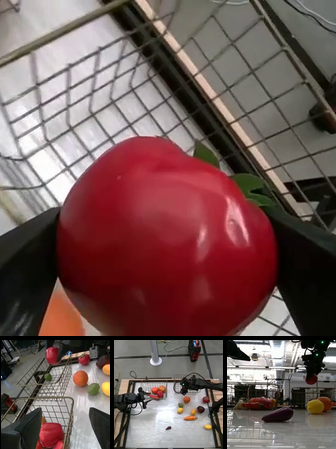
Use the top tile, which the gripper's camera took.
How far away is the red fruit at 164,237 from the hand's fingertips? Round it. 0.03 m
